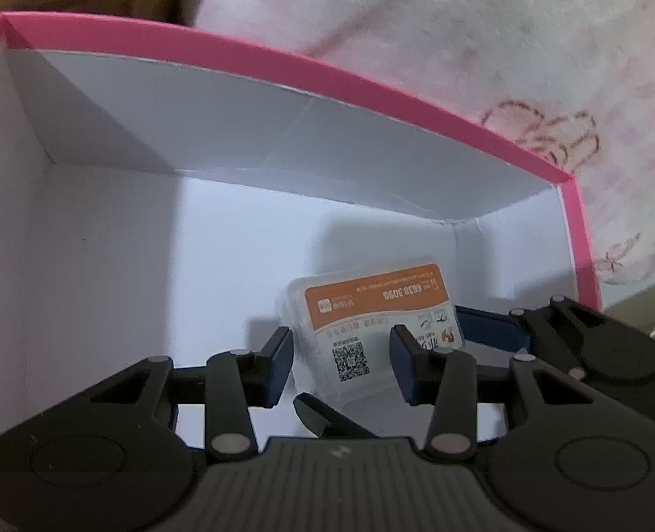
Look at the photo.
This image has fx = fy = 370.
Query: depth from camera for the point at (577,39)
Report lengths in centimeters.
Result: 11.3 cm
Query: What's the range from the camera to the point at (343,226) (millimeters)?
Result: 226 mm
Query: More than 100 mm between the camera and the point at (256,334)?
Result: yes
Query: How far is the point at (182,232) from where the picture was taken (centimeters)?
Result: 18.2 cm
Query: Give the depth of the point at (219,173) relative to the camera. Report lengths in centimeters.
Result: 18.2 cm
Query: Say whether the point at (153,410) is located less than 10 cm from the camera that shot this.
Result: yes
